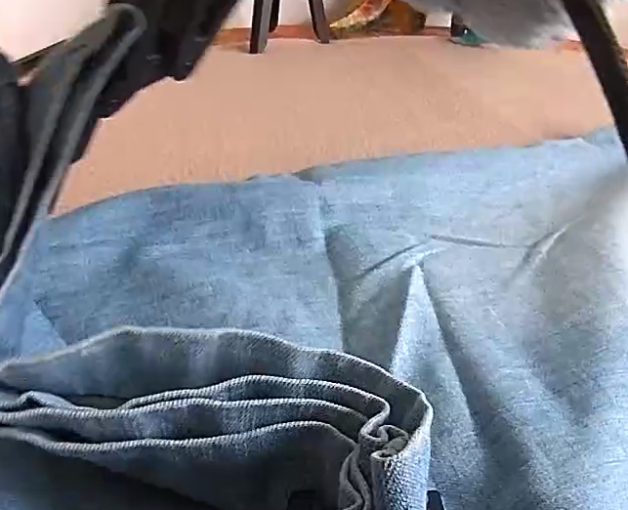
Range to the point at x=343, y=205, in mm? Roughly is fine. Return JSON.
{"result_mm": 256}

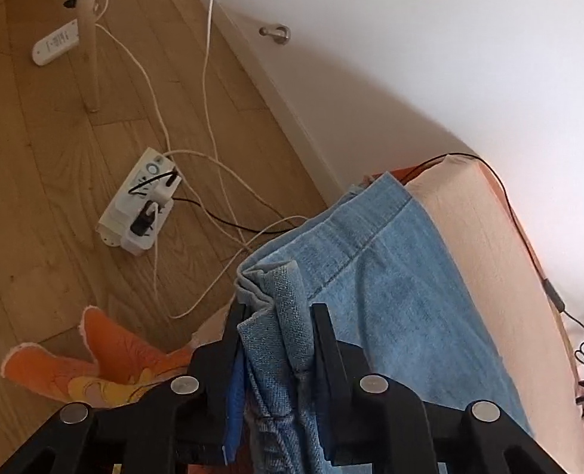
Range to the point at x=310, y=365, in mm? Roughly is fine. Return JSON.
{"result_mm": 96}

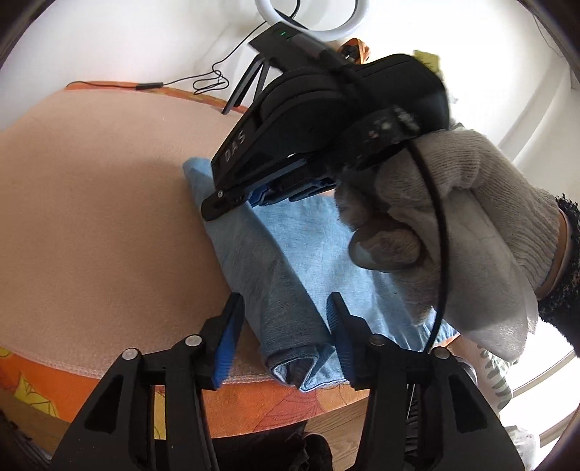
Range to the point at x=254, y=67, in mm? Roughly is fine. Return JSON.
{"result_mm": 367}

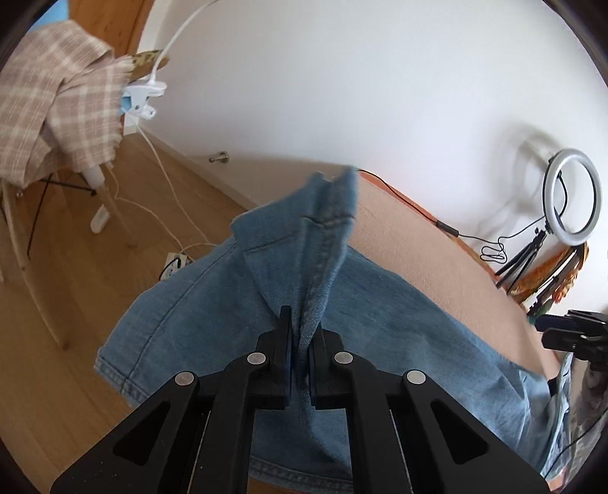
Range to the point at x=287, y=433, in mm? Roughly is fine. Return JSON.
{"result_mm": 103}

